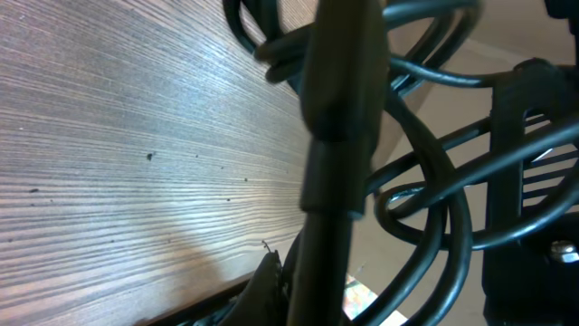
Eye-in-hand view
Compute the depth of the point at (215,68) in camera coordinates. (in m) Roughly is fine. Its depth is about 0.25 metres.
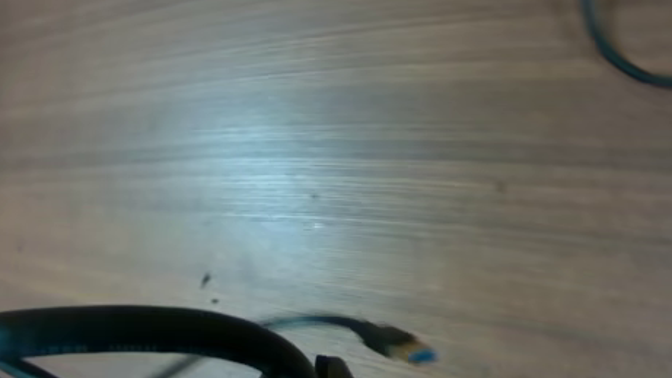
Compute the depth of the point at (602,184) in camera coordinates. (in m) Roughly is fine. Its depth is about 0.28 metres.
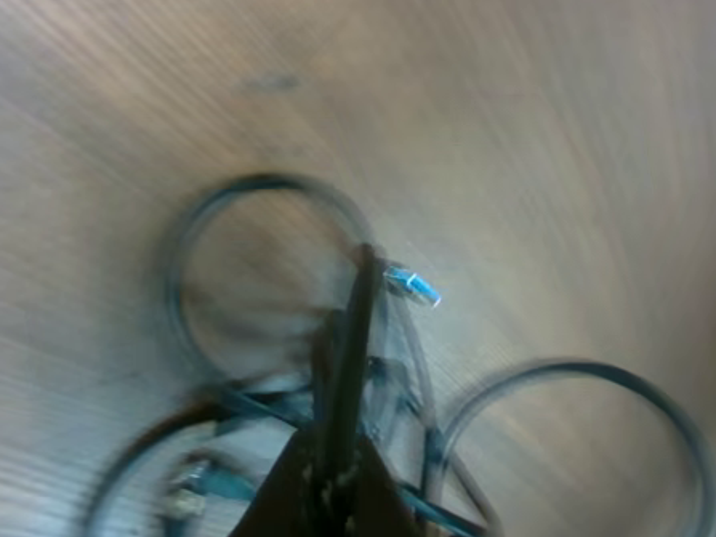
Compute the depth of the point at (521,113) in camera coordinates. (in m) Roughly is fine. Its depth is about 0.26 metres.
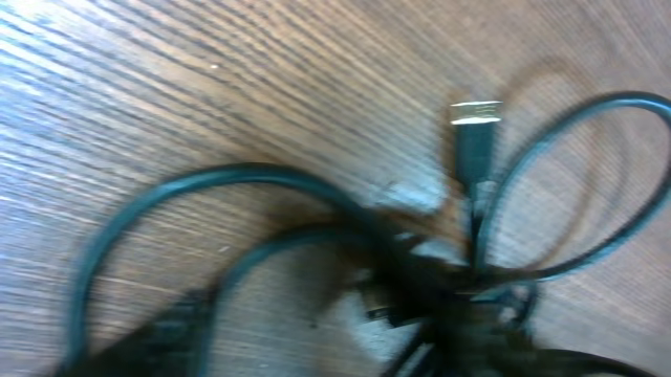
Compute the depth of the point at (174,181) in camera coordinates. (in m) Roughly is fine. Its depth is about 0.09 metres.
